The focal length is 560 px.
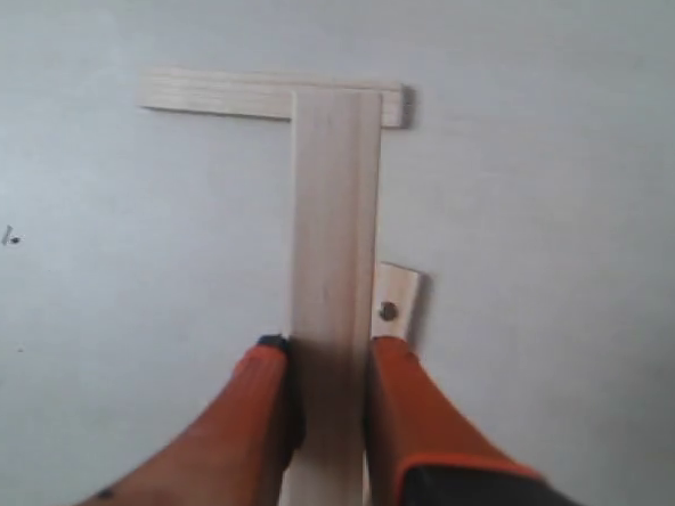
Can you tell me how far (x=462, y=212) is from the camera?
0.214 meters

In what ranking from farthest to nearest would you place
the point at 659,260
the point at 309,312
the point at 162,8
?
the point at 162,8 > the point at 659,260 > the point at 309,312

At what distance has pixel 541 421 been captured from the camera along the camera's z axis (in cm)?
21.1

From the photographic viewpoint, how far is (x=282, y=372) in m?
0.098

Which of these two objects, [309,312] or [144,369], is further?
[144,369]

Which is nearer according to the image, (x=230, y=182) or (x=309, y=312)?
(x=309, y=312)

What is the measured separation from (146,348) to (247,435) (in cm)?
17.2

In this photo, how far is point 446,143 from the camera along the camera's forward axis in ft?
0.705

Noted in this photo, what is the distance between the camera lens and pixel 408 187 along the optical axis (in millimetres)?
217

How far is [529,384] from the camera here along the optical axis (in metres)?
0.211

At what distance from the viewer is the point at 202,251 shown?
230 mm

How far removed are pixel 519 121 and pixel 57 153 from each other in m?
0.191

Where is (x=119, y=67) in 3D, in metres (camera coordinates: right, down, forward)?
(-0.092, -0.078, 0.236)

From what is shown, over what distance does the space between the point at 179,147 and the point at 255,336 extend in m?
0.084

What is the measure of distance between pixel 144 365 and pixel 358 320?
0.159 meters

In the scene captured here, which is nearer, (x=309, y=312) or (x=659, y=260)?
(x=309, y=312)

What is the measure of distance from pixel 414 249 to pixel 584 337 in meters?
0.069

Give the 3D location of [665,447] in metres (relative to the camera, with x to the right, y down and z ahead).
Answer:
(0.116, 0.068, 0.204)

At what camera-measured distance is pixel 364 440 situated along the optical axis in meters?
0.079

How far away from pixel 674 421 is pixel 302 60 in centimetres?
19.1

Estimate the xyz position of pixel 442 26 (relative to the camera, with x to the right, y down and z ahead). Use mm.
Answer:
(41, -88, 215)

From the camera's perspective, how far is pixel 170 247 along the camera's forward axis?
0.232 m

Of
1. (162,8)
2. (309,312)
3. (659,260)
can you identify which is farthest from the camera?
(162,8)
